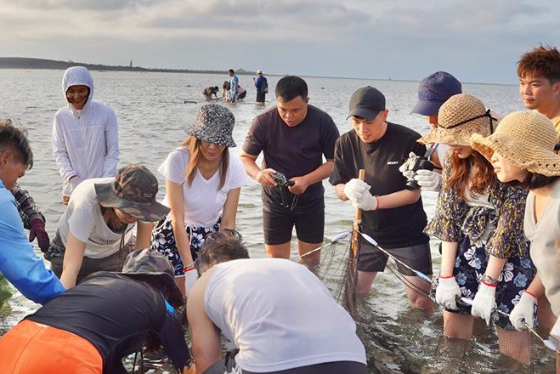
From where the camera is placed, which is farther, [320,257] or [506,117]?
[320,257]

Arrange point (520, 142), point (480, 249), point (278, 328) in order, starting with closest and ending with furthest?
1. point (278, 328)
2. point (520, 142)
3. point (480, 249)

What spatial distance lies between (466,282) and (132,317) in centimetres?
205

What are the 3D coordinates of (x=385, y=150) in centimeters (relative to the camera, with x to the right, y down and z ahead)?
(74, -26, 403)

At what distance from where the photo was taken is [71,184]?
15.8 ft

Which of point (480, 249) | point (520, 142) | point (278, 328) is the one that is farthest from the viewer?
point (480, 249)

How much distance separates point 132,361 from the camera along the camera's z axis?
390cm

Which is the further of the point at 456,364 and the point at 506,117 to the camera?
the point at 456,364

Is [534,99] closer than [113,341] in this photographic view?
No

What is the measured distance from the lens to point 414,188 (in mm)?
3897

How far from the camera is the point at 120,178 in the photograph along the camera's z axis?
126 inches

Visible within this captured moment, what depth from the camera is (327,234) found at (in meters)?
7.52

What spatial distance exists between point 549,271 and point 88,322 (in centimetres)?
198

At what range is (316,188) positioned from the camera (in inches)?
188

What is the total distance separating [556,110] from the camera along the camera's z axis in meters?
4.05

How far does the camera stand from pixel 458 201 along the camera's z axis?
11.1ft

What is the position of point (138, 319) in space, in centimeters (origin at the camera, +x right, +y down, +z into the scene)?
(-64, 59, 247)

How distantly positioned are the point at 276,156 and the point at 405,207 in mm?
1184

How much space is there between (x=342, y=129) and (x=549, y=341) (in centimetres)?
1656

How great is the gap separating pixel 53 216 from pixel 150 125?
1280 cm

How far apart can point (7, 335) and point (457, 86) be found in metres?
3.37

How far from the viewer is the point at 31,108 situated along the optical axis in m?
25.5

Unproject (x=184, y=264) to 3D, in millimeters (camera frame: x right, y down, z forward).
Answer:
(-699, 569, 4056)
